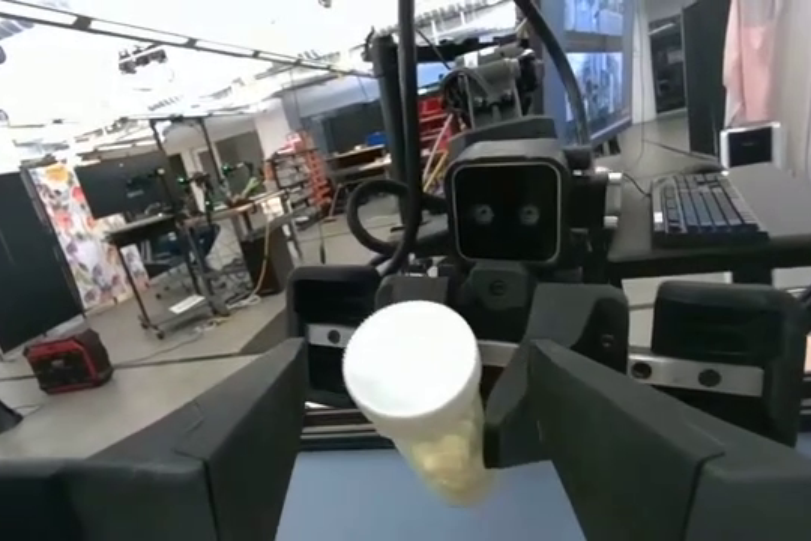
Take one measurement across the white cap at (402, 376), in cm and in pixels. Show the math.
Actual span ≈ 2.9 cm
Endpoints: (362, 409), (468, 324)
Span in the image = √((468 - 362)² + (409 - 324)²) = 136 px
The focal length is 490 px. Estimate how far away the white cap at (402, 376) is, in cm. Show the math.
Distance from the camera = focal length · actual span / span in the image = 490 · 2.9 / 136 = 10.4 cm
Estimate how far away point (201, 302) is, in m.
3.936
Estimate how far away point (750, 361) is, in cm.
15.3
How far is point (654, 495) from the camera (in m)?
0.065
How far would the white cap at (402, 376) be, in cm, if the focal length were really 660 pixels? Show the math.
Distance from the camera = focal length · actual span / span in the image = 660 · 2.9 / 136 = 14.1 cm
